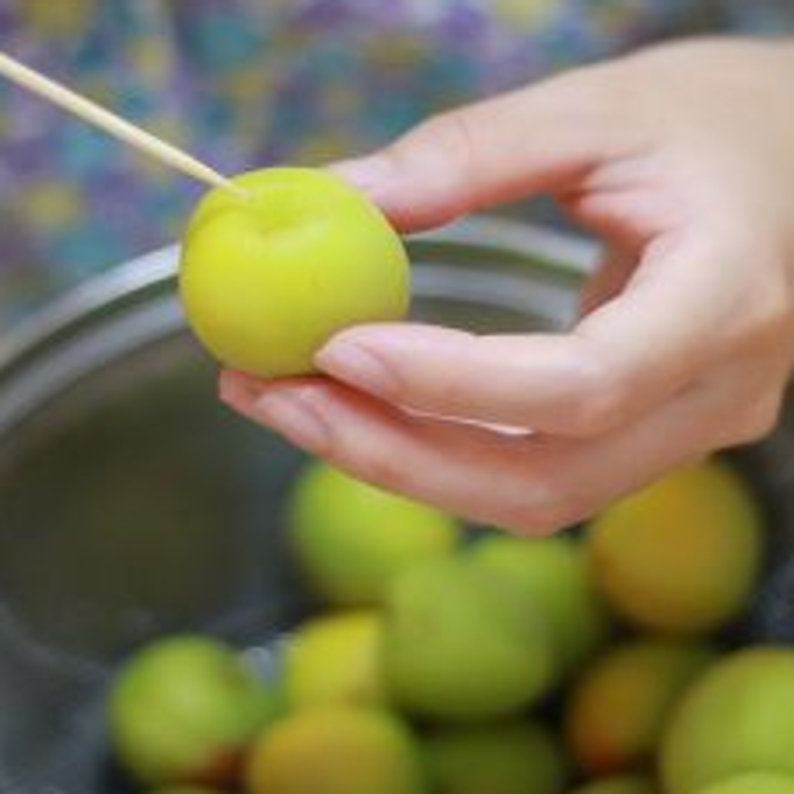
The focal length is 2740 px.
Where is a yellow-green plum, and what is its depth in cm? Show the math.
Position in the image: (288, 267)
Edges: (180, 299), (400, 239)
Apparent span = √((400 - 180)² + (299 - 239)²) = 228 px
Actual span ≈ 4.0 cm
Depth = focal length × actual span / apparent span = 2740 × 4.0 / 228 = 48.1 cm
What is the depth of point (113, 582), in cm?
60.3
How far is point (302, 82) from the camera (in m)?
0.681
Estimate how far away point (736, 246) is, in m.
0.491
